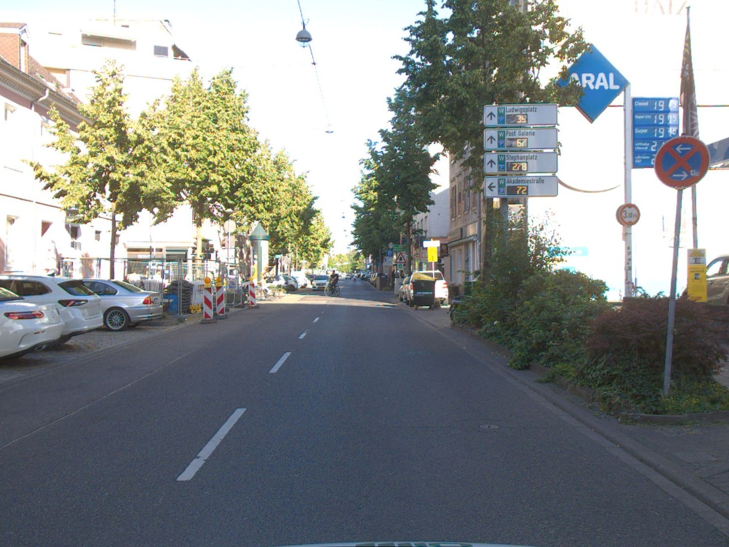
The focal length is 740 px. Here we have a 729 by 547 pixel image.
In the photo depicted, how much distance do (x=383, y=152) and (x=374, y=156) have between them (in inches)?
98.9

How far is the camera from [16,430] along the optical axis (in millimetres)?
7711

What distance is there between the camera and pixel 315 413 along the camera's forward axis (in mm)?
8266

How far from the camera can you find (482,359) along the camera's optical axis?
13.8 meters

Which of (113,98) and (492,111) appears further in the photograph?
(113,98)

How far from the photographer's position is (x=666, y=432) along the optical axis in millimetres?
7044

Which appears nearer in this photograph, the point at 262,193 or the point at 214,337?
the point at 214,337

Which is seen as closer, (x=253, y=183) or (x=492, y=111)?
(x=492, y=111)

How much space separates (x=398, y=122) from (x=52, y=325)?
114 feet

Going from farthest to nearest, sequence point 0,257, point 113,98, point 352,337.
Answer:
point 0,257 > point 113,98 > point 352,337

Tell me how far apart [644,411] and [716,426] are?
79cm

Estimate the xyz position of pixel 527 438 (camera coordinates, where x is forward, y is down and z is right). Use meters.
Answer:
(7.03, 1.51, 1.56)

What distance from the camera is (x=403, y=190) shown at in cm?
4527

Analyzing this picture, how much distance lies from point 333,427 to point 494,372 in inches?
198

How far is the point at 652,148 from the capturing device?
20028 millimetres

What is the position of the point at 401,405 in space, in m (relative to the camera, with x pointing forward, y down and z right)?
(8.78, 1.50, 0.44)

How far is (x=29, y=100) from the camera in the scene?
28.2 metres

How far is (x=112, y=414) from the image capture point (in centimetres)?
838

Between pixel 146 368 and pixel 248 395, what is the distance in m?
3.98

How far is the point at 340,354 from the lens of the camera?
564 inches

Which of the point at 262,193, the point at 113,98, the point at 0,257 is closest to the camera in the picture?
the point at 113,98

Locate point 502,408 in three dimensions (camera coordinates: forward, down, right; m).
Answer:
(8.64, 1.51, 1.63)

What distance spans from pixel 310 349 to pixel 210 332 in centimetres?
634
